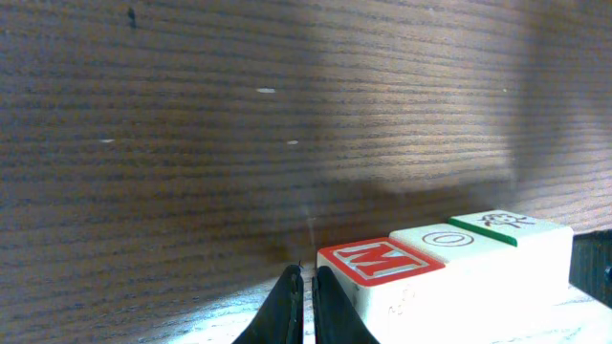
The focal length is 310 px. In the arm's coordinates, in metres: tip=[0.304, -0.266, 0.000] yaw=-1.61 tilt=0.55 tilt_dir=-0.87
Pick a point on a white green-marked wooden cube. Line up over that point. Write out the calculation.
White green-marked wooden cube: at (540, 238)
Going straight down, the gripper lands at: (292, 269)
Offset right in the picture ≈ 0.078 m
Offset up in the picture ≈ 0.011 m
Picture right, in the arm's axes = (cos(yaw), sin(yaw)) = (cos(-1.61), sin(-1.61)) = (-0.039, -0.999)
Picture up, in the arm's axes = (-sin(yaw), cos(yaw)) = (0.999, -0.039)
Move = offset right * picture right + offset up * picture up = 0.078 * (-0.039, -0.999) + 0.011 * (0.999, -0.039) = (0.008, -0.078) m
Goal = tip + move = (0.304, -0.266) + (0.008, -0.078) = (0.312, -0.344) m
Distance to move = sqrt(0.008^2 + (-0.078)^2) = 0.078 m
Lined up already (within 0.02 m)? 0.078 >= 0.02, so no
